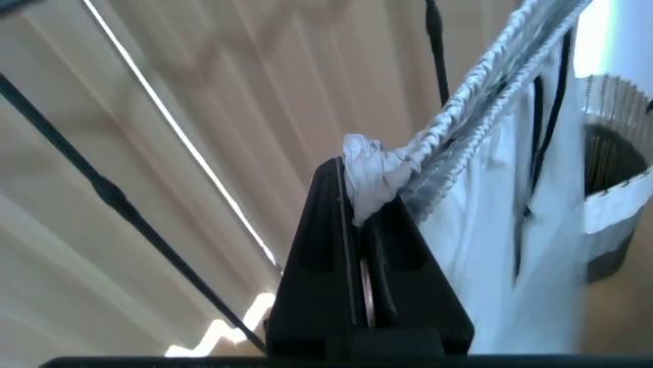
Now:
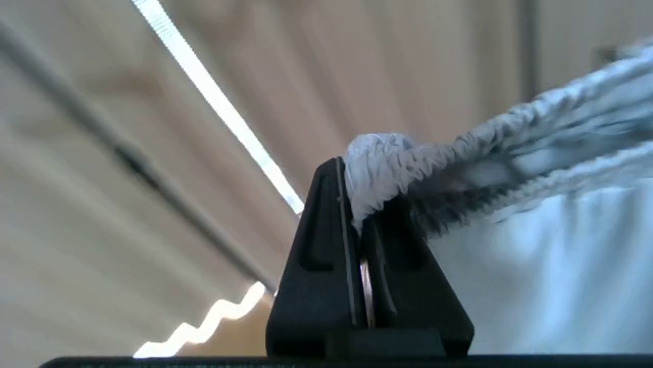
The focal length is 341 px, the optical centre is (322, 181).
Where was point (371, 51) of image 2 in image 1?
[321, 98]
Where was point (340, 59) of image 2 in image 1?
[293, 104]
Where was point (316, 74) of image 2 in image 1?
[273, 117]
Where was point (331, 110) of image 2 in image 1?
[286, 149]
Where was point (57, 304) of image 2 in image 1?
out of view
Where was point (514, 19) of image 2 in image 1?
[433, 75]
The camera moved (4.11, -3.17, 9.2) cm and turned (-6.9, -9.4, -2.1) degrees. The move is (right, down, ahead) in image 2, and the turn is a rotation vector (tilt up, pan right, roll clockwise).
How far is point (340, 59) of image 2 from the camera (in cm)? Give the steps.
Match in image 1: (293, 104)
Lens distortion: small
With the camera's turn undone = (293, 104) rotated by (6.9, 9.4, 2.1) degrees = (353, 59)
Parallax in x = 353 - 340 = 13 px
Pixels from centre = 353 - 322 = 31 px
Depth = (focal length * move right - pixels from centre * move ahead) / parallax = (341 * 4.11 - 31 * 9.2) / 13 = (1401.51 - 285.2) / 13 = 1116.31 / 13 = 85.9 cm
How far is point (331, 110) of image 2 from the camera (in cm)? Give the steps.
Match in image 1: (286, 149)
Lens distortion: small
With the camera's turn undone = (286, 149) rotated by (6.9, 9.4, 2.1) degrees = (344, 107)
Parallax in x = 344 - 331 = 13 px
Pixels from centre = 344 - 322 = 22 px
Depth = (focal length * move right - pixels from centre * move ahead) / parallax = (341 * 4.11 - 22 * 9.2) / 13 = (1401.51 - 202.4) / 13 = 1199.11 / 13 = 92.2 cm
